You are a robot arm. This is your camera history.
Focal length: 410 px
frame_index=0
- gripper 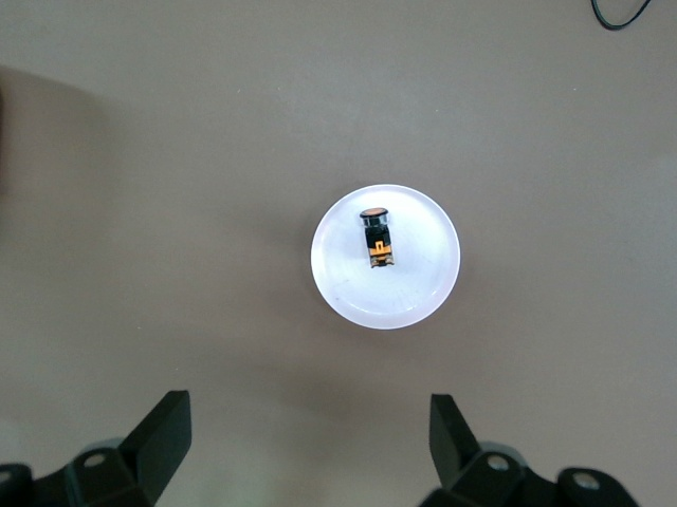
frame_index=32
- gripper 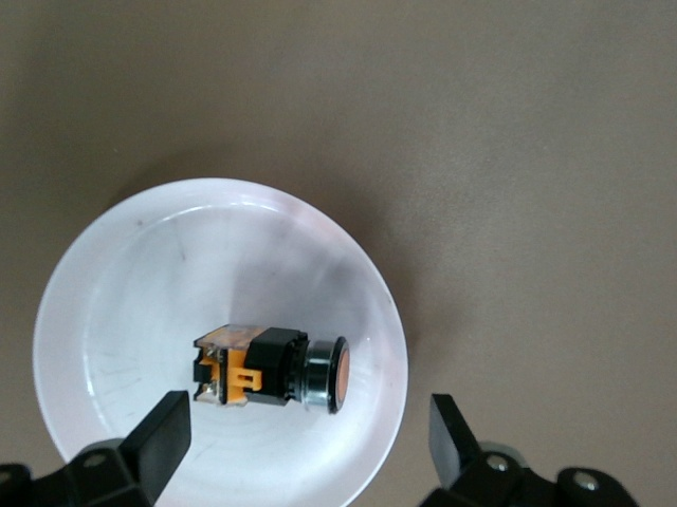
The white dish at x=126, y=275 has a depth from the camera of 0.22 metres.
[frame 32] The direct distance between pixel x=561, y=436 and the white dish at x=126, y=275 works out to 0.24 metres.
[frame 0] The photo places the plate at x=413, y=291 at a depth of 0.53 metres.
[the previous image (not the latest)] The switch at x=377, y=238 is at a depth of 0.49 metres.
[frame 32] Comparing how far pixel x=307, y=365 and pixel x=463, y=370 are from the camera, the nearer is pixel x=307, y=365.
